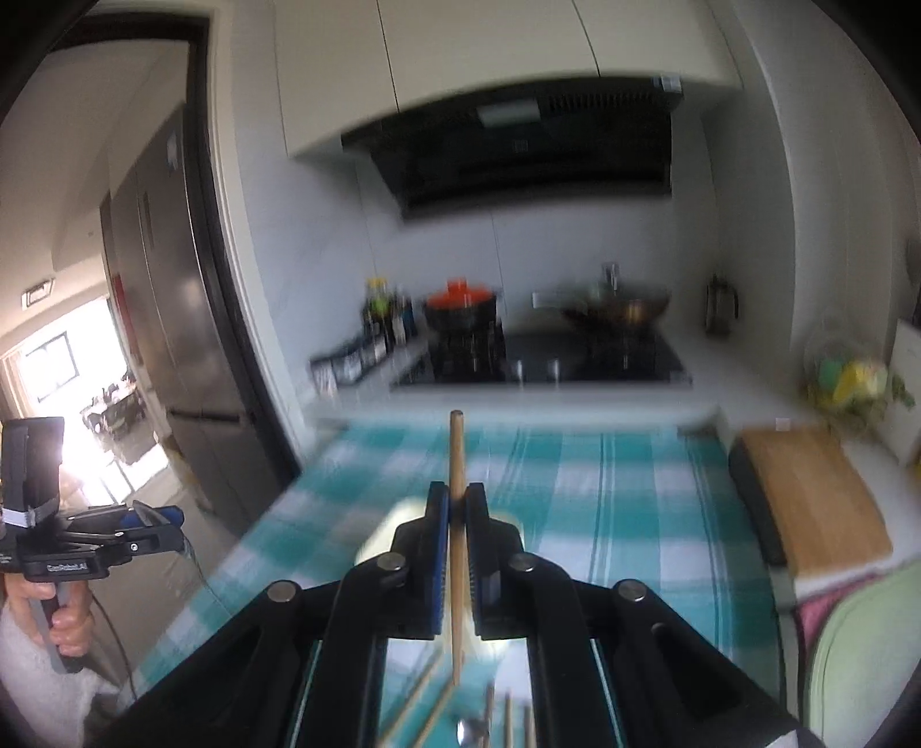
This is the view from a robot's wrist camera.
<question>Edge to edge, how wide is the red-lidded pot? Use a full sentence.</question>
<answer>The real width of the red-lidded pot is roughly 199 mm.</answer>
